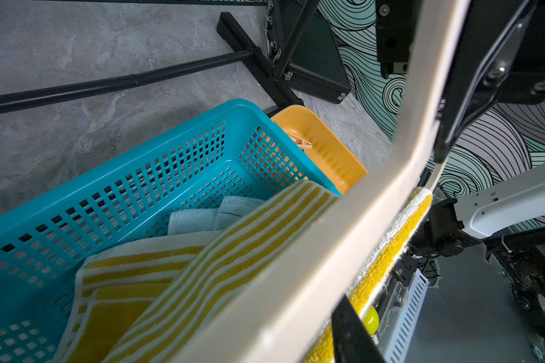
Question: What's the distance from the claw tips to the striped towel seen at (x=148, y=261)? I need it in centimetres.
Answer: 25.2

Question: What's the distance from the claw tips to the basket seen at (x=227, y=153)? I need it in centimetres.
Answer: 32.3

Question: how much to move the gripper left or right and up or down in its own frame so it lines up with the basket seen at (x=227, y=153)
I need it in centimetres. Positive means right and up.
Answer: -12.0, -5.9

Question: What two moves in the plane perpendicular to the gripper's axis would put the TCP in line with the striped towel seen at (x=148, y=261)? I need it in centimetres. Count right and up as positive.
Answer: -17.8, -12.2

